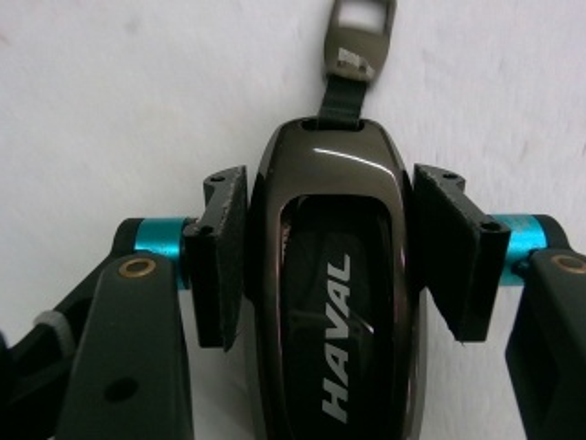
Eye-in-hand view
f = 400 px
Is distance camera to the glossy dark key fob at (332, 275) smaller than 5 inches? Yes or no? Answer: Yes
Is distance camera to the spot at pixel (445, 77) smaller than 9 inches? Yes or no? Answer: Yes
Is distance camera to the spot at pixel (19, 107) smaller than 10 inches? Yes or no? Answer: Yes
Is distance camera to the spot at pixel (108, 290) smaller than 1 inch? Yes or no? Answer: No
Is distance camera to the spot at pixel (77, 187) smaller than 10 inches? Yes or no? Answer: Yes
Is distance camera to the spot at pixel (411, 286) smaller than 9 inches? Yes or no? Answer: Yes
